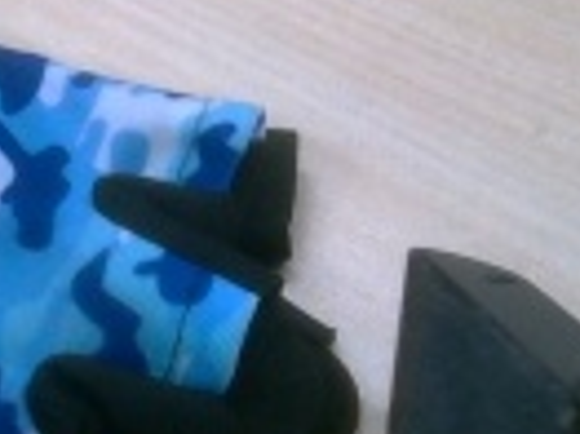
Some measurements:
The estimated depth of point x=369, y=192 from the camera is 14.1 cm.
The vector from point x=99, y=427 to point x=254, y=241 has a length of 3.3 cm.
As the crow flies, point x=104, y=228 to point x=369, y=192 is 3.8 cm.
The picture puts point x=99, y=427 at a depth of 11.7 cm.
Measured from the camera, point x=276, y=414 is 12.3 cm away.
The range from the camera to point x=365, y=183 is 14.2 cm.
